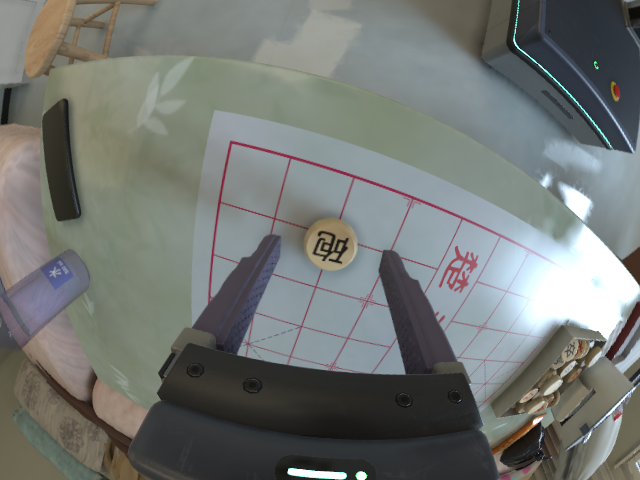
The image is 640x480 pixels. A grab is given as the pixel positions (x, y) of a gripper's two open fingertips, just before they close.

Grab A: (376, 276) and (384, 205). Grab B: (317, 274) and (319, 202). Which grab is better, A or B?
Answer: B

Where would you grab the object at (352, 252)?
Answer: [[291, 238], [370, 243]]

